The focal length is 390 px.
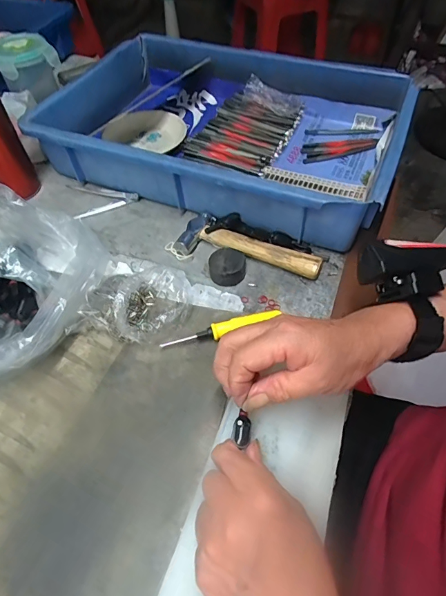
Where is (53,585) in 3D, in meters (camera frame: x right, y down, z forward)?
(-0.114, 0.193, 0.261)

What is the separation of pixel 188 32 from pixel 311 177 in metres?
2.19

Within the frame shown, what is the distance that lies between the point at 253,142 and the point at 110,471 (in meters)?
0.43

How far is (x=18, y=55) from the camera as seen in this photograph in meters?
0.52

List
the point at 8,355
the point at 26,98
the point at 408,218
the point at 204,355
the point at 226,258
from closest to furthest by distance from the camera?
the point at 8,355, the point at 204,355, the point at 226,258, the point at 26,98, the point at 408,218

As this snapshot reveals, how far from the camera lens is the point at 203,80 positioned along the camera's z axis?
0.63m

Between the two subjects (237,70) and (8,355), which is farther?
(237,70)

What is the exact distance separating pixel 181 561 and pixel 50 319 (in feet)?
0.68

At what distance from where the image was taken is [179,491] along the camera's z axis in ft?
0.96

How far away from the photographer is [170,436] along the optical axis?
316 mm

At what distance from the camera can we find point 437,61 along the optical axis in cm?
199.4

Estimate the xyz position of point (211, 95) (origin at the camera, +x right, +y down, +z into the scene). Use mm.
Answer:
(-19, -331, 636)

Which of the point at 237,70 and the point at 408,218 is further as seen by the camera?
the point at 408,218

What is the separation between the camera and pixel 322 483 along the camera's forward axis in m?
0.28

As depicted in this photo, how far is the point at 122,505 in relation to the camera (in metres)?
0.29

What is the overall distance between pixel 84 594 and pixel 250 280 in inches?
11.45

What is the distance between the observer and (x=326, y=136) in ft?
1.84

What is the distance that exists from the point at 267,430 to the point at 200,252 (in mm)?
213

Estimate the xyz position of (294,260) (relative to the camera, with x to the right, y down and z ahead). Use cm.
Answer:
(7.5, -3.9, 40.5)

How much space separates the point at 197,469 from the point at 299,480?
7.7 cm

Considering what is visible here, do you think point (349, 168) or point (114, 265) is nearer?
point (114, 265)

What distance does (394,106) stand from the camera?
0.54 meters

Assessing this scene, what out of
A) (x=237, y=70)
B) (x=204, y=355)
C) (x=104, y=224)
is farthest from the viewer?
(x=237, y=70)
